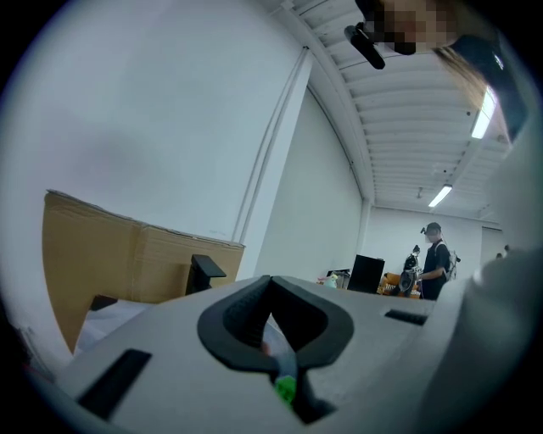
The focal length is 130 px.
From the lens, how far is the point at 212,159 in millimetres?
364

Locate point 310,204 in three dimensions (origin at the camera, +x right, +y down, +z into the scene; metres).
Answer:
(0.376, -0.093, 1.157)

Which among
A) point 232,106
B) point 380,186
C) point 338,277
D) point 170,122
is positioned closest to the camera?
point 170,122

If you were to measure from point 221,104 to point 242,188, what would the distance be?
0.32 meters

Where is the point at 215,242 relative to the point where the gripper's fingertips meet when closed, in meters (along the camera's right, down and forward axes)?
(-0.177, 0.033, 0.255)

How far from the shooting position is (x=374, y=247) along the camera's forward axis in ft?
11.34

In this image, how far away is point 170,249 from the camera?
10.87 inches

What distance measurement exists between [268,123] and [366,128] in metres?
2.20

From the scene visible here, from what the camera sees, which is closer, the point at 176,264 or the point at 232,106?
the point at 176,264

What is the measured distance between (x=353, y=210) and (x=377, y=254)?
91.77 inches

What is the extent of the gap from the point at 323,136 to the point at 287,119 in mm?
990

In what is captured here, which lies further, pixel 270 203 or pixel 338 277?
pixel 338 277

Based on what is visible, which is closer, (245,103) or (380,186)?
(245,103)

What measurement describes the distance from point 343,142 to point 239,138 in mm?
1991

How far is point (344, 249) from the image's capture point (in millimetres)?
2324

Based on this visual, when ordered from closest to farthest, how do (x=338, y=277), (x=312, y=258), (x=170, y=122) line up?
(x=170, y=122)
(x=312, y=258)
(x=338, y=277)

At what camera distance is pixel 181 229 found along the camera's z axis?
0.32 m

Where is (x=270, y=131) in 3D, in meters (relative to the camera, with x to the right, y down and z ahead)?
(-0.002, -0.366, 0.504)

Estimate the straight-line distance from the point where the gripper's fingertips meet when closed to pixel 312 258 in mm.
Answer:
1374

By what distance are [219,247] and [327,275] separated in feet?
6.58

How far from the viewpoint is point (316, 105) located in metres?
1.12

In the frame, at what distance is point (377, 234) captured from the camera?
3531 mm

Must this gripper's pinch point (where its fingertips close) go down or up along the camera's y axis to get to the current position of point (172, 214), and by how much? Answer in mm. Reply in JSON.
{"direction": "up", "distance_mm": 55}

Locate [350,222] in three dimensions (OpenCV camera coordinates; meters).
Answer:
(1.710, 0.170, 2.456)

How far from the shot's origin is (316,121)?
1124 millimetres

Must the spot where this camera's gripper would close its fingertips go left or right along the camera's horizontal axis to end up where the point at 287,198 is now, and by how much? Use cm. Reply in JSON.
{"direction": "right", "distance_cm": 11.1}

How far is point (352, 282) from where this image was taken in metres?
1.51
